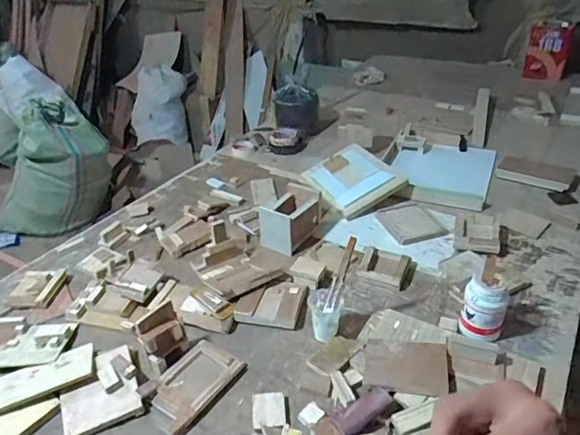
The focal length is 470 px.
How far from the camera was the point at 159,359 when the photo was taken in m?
0.890

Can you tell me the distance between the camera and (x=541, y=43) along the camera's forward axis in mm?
2039

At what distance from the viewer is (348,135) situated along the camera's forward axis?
5.588 ft

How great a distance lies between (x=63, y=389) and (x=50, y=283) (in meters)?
0.355

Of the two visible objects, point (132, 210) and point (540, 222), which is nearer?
point (540, 222)

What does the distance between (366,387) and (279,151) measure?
3.492ft

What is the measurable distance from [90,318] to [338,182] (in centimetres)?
77.9

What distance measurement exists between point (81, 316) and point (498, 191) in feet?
3.788

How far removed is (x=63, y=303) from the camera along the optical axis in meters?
1.090

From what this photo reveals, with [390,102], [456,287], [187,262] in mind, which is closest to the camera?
[456,287]

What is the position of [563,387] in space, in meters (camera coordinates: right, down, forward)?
(0.504, 0.314, 0.862)

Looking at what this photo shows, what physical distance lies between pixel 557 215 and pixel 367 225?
0.519 m

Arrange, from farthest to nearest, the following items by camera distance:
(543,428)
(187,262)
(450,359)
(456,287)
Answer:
(187,262)
(456,287)
(450,359)
(543,428)

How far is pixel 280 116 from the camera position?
1.949 metres

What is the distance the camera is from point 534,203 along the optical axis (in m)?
1.331

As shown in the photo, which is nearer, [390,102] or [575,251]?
[575,251]

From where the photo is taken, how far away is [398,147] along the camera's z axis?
1.668 meters

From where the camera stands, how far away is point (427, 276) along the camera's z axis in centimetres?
111.1

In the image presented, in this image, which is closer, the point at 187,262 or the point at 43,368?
the point at 43,368

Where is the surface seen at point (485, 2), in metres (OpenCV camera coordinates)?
(0.951, -1.043, 2.271)

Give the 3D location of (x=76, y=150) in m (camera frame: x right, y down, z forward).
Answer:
(-1.139, -0.358, 2.494)

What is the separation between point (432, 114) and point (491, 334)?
48.53 inches

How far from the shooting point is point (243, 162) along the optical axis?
169.3 centimetres
